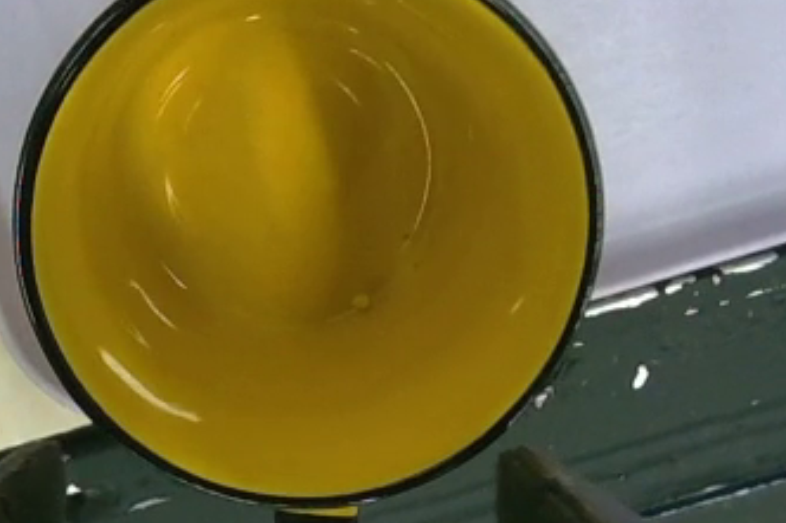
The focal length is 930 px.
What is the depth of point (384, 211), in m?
0.212
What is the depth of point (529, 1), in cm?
21.0
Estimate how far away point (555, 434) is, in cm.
24.2
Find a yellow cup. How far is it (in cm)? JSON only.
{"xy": [306, 192], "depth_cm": 21.1}
